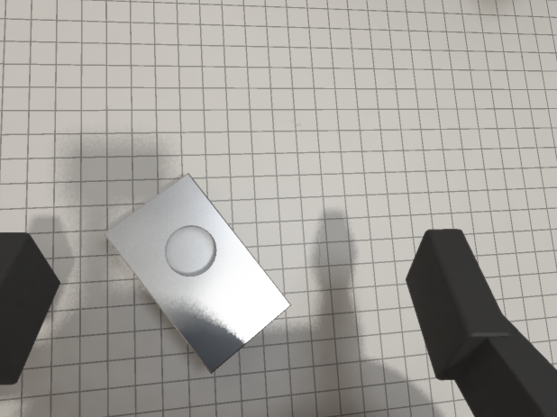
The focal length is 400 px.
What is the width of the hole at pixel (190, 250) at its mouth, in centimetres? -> 1.8
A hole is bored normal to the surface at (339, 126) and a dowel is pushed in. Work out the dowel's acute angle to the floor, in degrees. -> 90
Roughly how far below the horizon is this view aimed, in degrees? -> 77
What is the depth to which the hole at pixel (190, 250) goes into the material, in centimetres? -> 0.6
